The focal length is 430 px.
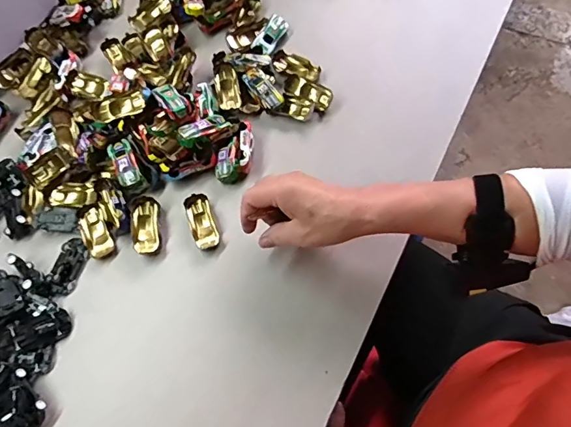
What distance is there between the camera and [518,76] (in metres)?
1.383

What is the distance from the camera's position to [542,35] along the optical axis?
1.428 meters

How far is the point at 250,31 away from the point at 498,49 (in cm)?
117.3

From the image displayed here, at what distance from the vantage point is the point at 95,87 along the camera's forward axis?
57.2 centimetres

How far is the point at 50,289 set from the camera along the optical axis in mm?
471

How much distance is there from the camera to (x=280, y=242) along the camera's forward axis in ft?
1.367

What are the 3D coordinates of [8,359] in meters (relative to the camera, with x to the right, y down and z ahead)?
(-0.280, 0.148, 0.440)

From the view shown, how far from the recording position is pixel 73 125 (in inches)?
20.96

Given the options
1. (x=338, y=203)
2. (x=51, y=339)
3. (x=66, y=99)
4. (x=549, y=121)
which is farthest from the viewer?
(x=549, y=121)

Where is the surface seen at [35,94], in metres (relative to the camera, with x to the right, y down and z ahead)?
(-0.331, -0.158, 0.575)

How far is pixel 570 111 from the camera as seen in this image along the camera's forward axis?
1.321 metres

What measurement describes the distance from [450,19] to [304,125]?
0.265 meters

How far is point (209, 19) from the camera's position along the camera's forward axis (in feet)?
1.924

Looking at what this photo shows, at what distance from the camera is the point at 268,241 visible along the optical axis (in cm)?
42.5

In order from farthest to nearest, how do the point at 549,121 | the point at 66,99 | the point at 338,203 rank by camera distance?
the point at 549,121 → the point at 66,99 → the point at 338,203

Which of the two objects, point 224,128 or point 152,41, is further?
point 152,41

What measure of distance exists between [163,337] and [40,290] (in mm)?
144

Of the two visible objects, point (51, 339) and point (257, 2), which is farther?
point (257, 2)

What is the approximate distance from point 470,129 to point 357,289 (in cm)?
103.3

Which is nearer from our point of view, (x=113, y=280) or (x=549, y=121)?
(x=113, y=280)

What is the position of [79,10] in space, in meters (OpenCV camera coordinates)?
(-0.287, -0.284, 0.605)

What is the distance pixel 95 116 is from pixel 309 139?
0.835ft

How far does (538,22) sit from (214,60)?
1349 millimetres
